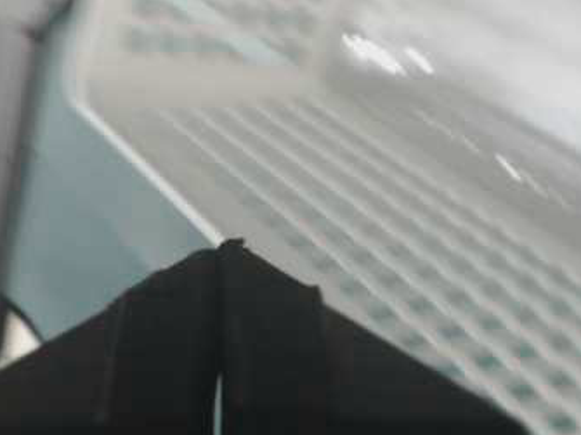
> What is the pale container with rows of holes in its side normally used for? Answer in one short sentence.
It is normally used for holding and storing things.
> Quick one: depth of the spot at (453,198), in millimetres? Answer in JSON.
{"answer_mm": 421}
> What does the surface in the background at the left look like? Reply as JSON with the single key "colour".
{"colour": "blue-grey"}
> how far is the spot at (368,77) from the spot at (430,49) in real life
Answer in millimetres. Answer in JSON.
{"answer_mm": 33}
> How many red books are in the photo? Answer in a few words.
There are none.
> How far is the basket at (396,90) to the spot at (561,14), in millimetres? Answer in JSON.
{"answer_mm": 79}
